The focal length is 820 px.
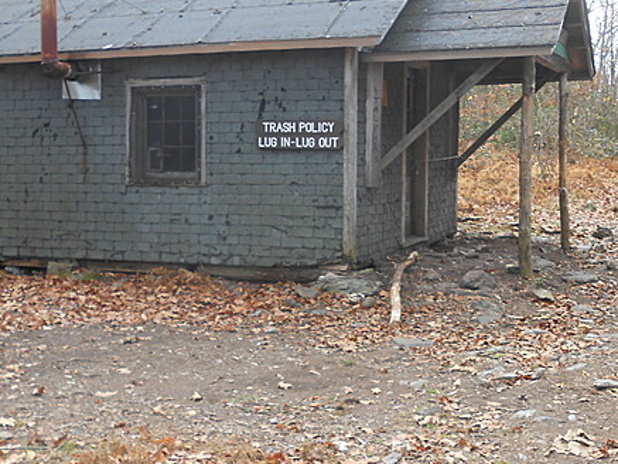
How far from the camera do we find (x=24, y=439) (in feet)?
19.6

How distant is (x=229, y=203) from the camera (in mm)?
11538

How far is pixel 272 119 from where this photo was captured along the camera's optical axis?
11.2 m

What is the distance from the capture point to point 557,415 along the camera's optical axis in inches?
247

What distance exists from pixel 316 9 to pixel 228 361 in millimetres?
5324

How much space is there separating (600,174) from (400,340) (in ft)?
56.4

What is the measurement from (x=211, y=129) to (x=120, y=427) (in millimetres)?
6117

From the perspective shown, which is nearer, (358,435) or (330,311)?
(358,435)

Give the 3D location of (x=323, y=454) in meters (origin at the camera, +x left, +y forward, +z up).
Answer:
(-0.10, 5.58, -1.50)

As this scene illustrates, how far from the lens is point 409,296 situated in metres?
10.5

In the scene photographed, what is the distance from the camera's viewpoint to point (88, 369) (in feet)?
26.2

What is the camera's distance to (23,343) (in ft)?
29.5

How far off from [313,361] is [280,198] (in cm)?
355

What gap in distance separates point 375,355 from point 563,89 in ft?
22.8

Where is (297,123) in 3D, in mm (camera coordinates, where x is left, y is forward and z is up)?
(146, 11038, 1452)

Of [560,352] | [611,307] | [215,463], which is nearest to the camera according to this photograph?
[215,463]

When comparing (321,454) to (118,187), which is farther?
(118,187)

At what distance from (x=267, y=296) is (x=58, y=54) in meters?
4.73

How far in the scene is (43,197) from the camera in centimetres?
1276

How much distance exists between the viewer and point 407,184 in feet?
44.4

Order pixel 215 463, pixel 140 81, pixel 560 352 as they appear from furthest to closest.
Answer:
1. pixel 140 81
2. pixel 560 352
3. pixel 215 463

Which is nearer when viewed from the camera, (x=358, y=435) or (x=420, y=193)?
(x=358, y=435)

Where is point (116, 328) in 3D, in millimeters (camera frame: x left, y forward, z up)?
(2176, 9553, -1097)
